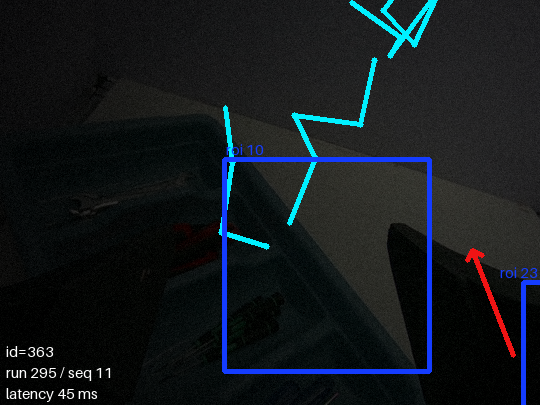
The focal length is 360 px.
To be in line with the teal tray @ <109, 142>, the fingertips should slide 243 mm left.
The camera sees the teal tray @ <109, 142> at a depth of 478 mm.
